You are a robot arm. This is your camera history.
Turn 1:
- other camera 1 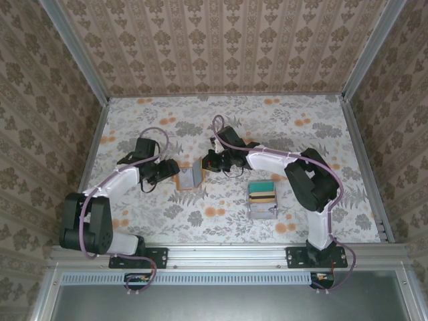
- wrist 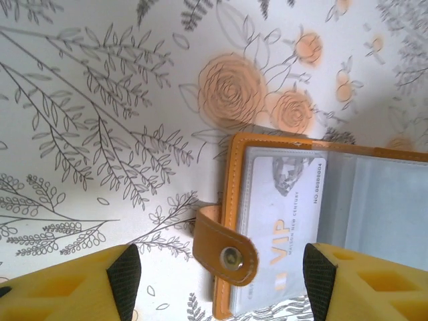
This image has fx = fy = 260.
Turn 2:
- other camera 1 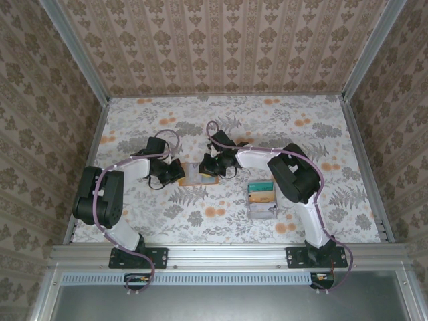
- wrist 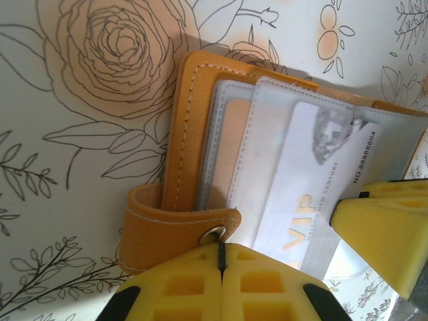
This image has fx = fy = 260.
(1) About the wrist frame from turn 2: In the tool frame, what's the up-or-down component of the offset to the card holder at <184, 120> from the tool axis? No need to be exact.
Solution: 0.05 m up in the tool frame.
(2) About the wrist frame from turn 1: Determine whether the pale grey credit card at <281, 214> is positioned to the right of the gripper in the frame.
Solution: yes
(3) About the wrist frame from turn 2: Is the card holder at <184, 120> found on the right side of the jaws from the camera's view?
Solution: no
